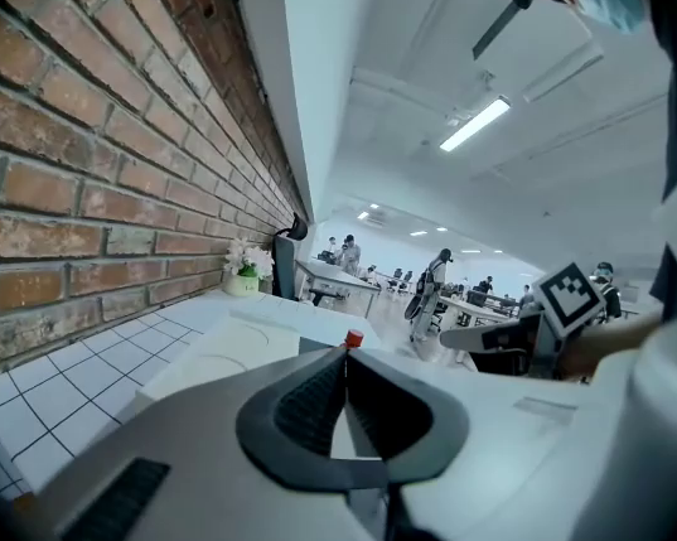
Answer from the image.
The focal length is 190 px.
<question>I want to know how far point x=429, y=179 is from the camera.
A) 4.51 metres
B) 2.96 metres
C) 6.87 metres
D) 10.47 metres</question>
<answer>B) 2.96 metres</answer>
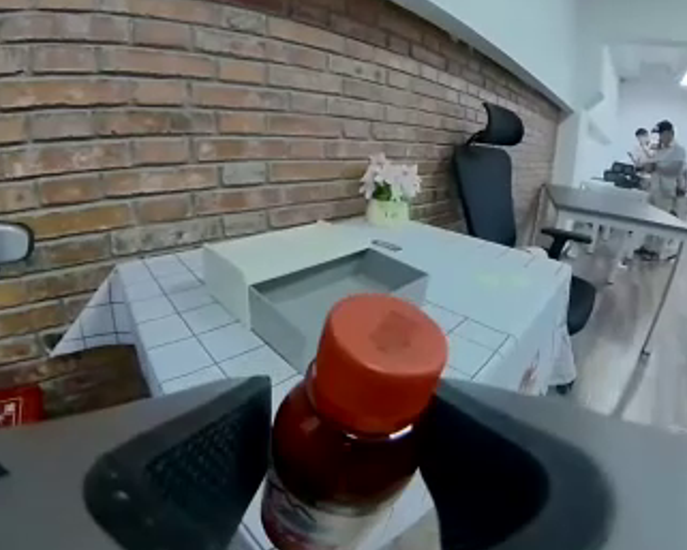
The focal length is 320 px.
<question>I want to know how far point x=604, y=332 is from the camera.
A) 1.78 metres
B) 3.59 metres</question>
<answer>A) 1.78 metres</answer>
